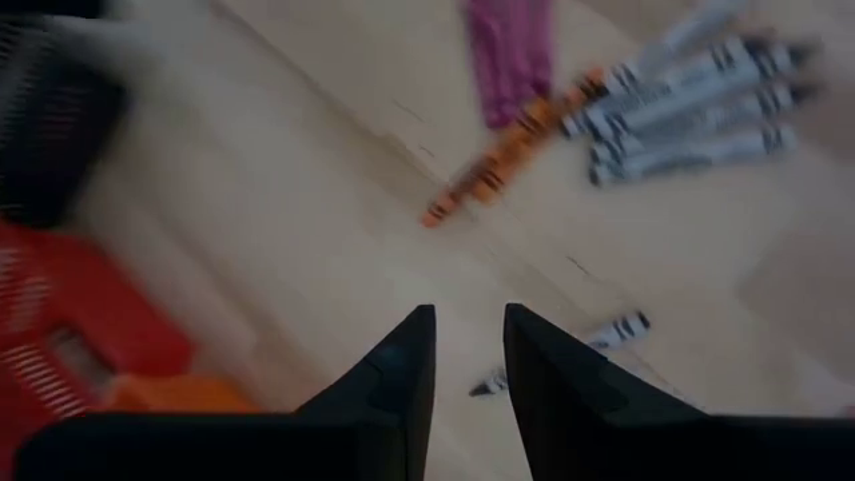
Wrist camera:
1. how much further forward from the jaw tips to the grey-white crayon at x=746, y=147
Still 9.0 centimetres.
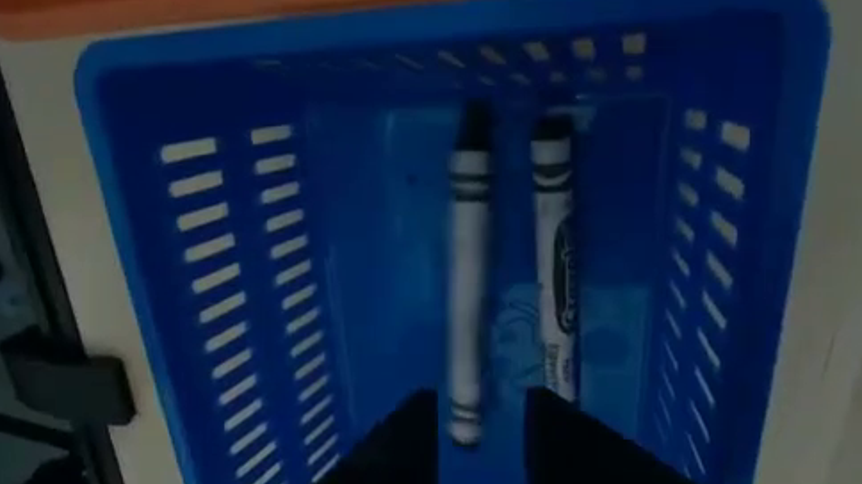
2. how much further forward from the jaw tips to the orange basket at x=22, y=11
Still 1.0 centimetres.
